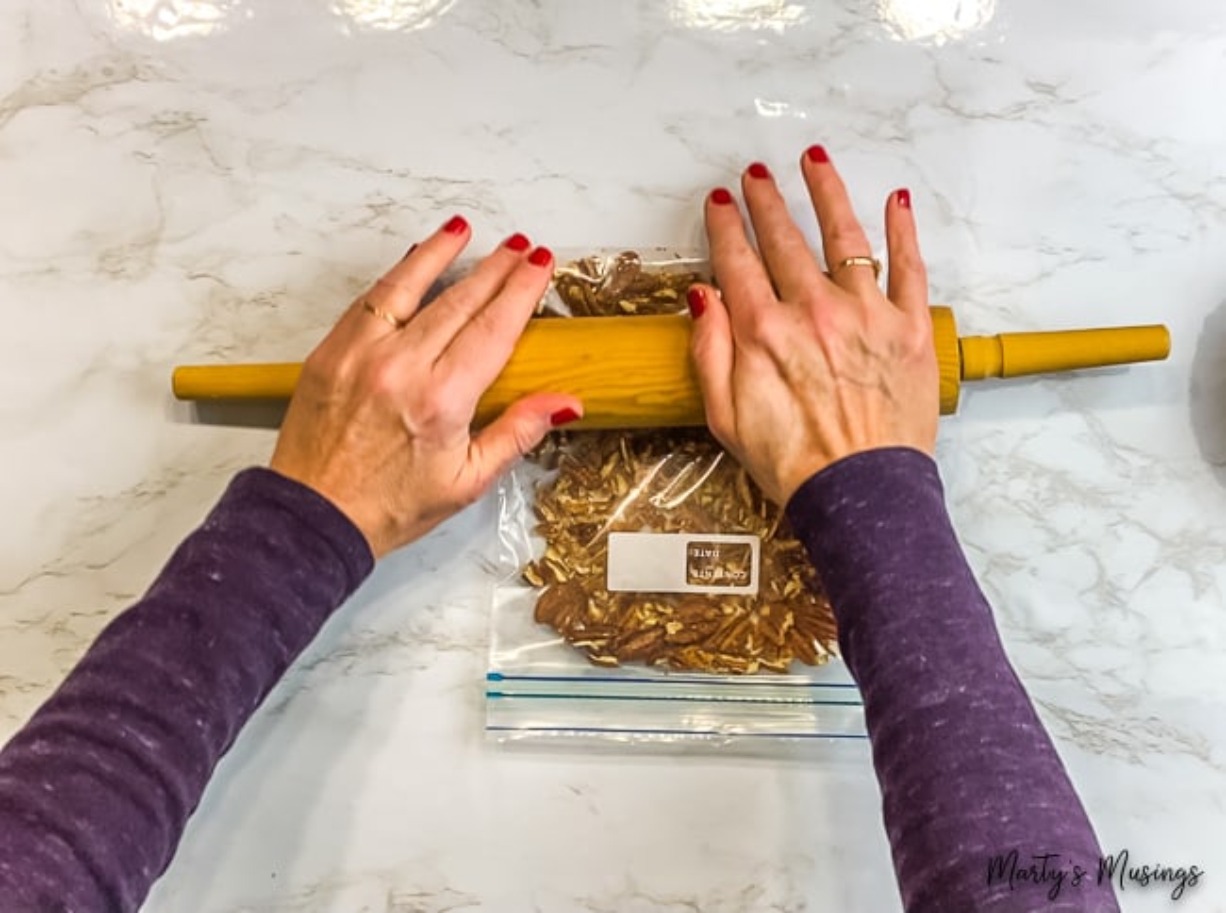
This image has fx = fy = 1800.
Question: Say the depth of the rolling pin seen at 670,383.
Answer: Approximately 82.6 centimetres

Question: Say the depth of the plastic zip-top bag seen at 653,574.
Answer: Approximately 86.5 centimetres

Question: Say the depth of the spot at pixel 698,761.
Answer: Approximately 89.0 centimetres

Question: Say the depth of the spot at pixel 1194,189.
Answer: Approximately 90.1 centimetres

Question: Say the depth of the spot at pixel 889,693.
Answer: Approximately 73.6 centimetres

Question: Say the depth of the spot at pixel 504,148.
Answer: Approximately 89.4 centimetres

